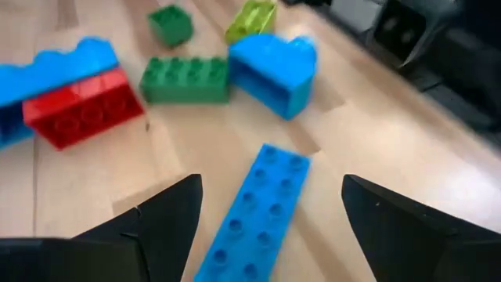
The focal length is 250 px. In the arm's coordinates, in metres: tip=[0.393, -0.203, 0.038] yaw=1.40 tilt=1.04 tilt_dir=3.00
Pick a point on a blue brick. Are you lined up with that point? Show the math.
Blue brick: at (240, 258)
Where the gripper would land if lowered vertically: (275, 218)
Error right in the image: about -0.018 m
Error up in the image: about -0.019 m
Image right, in the arm's axes = (cos(yaw), sin(yaw)) = (cos(1.40), sin(1.40)) = (0.170, 0.985)
Image up, in the arm's axes = (-sin(yaw), cos(yaw)) = (-0.985, 0.170)
Move = error right * image right + error up * image up = -0.018 * (0.170, 0.985) + (-0.019) * (-0.985, 0.170) = (0.016, -0.021) m
Target = tip + move = (0.393, -0.203) + (0.016, -0.021) = (0.409, -0.224) m
Length of the move = sqrt(0.016^2 + (-0.021)^2) = 0.026 m
Lined up (within 0.02 m)? 0.026 >= 0.02, so no
